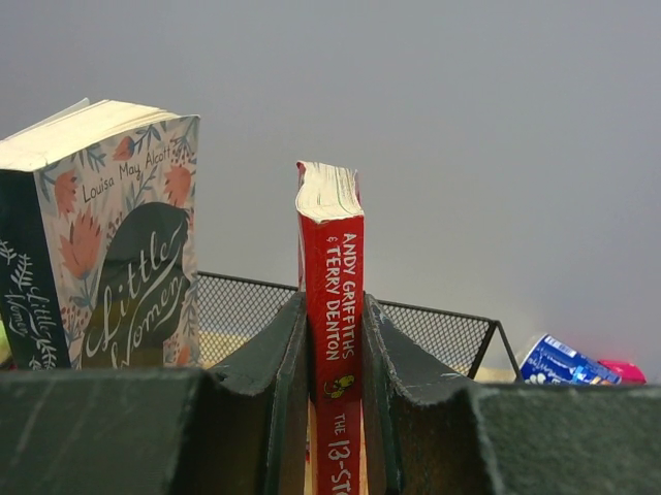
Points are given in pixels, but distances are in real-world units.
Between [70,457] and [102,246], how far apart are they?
0.17 metres

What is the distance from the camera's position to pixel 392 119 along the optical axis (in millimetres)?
479

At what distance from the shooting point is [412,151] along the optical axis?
496 mm

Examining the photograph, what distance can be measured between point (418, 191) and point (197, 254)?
12.18 inches

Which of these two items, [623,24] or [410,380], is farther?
[623,24]

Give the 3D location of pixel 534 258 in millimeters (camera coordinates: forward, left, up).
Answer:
(568, -275, -6)

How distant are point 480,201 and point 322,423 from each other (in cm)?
45.8

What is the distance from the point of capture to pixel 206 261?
0.56 meters

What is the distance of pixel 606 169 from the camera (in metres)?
0.51

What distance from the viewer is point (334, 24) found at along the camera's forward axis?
433mm

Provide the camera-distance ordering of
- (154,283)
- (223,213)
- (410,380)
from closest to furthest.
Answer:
(410,380), (154,283), (223,213)

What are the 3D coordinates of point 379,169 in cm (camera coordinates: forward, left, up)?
(50.7, -5.1, 10.5)

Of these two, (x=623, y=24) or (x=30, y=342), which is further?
(x=623, y=24)

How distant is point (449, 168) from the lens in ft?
1.67

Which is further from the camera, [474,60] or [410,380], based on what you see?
[474,60]

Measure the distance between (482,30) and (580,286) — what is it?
38.4cm

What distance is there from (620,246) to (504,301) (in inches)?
6.80

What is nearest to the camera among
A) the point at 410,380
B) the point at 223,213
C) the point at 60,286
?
the point at 410,380

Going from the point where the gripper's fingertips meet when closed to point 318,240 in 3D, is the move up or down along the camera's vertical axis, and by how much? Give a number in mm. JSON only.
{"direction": "up", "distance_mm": 21}

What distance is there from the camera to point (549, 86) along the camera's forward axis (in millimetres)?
464

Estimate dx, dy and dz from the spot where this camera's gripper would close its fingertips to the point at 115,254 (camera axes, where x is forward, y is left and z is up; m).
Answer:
(0.040, 0.104, 0.018)

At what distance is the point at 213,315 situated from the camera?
1.045ft

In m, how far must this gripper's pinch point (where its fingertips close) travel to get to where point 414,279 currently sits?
0.45

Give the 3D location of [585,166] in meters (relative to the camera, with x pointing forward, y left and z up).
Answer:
(0.507, -0.311, 0.110)

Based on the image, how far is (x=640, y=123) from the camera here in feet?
1.59

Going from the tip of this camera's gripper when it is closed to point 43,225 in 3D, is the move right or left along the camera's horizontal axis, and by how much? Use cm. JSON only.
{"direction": "left", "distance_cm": 9.9}

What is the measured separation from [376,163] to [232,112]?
18.1cm
